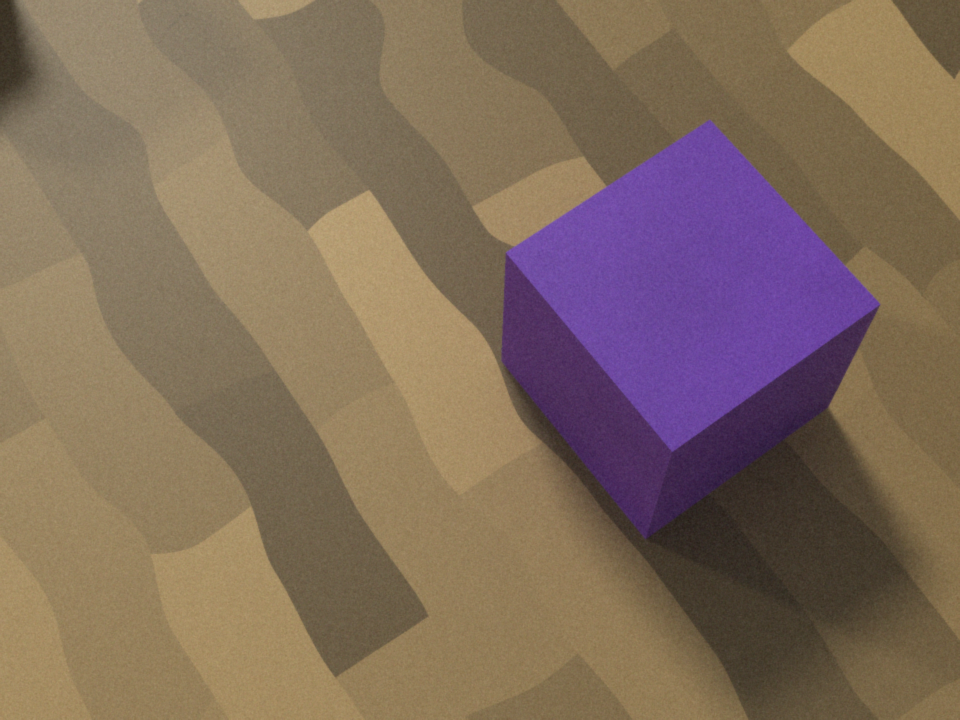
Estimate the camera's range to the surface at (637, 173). 0.311 m from the camera.
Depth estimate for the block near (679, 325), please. Estimated at 0.298 m.
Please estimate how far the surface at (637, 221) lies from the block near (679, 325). About 0.022 m apart.
